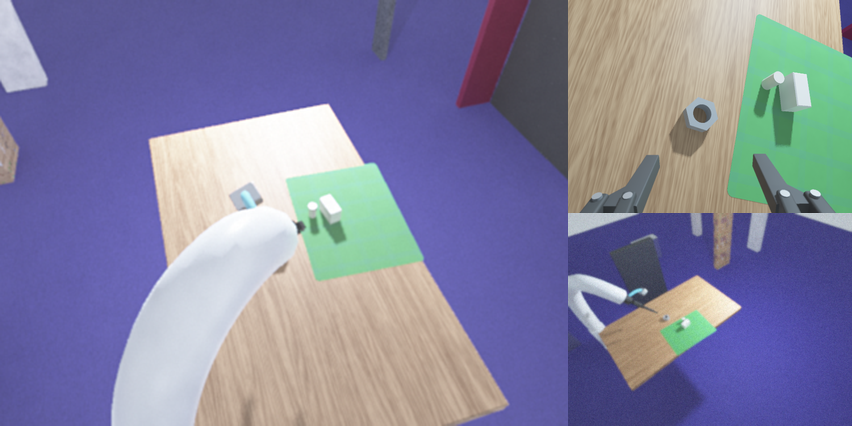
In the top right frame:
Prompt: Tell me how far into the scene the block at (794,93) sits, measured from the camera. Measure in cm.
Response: Close to 28cm.

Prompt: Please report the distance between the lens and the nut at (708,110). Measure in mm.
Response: It's 251mm away.

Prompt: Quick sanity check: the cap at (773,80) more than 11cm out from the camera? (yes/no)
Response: yes

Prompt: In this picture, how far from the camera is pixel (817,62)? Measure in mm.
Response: That's 361mm.

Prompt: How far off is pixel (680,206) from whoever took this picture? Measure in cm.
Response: Around 22cm.

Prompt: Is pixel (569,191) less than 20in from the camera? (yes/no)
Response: yes

